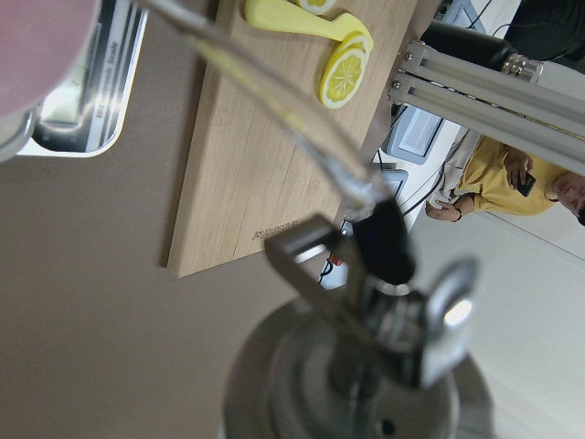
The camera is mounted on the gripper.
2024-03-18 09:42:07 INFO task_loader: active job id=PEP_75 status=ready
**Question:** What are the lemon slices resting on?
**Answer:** The lemon slices are on the wooden board.

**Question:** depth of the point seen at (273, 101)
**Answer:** approximately 327 mm

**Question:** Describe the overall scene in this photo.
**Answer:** A tilted view shows a grey-brown surface with a wooden board, lemon slices and a yellow-handled object, with part of a digital scale nearby. A blurry metal mechanism fills the foreground. In the background, a person holding a phone is near some equipment and cables.

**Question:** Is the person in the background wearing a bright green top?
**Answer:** No, the person's top is yellow.

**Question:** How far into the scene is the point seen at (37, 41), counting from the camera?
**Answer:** approximately 108 mm

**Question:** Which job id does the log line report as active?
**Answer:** PEP_75

